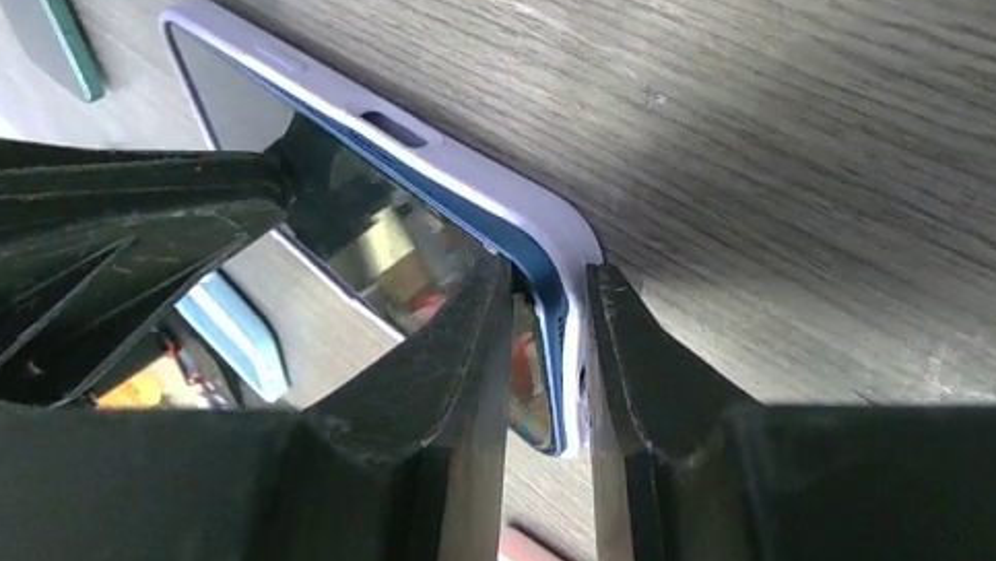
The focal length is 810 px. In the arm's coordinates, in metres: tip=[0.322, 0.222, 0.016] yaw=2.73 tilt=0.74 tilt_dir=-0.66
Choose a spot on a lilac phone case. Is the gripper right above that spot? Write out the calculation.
Lilac phone case: at (460, 174)
Where the gripper would land: (548, 280)
Error right in the picture ~ -0.025 m
Error up in the picture ~ 0.010 m
Picture right, in the arm's axes = (cos(yaw), sin(yaw)) = (cos(2.73), sin(2.73)) = (-0.916, 0.400)
Picture up, in the arm's axes = (-sin(yaw), cos(yaw)) = (-0.400, -0.916)
Move = error right * picture right + error up * picture up = -0.025 * (-0.916, 0.400) + 0.010 * (-0.400, -0.916) = (0.019, -0.019) m
Target = tip + move = (0.322, 0.222) + (0.019, -0.019) = (0.341, 0.203) m
Distance to move = sqrt(0.019**2 + (-0.019)**2) = 0.027 m
Lined up (within 0.02 m)? 0.027 >= 0.02, so no
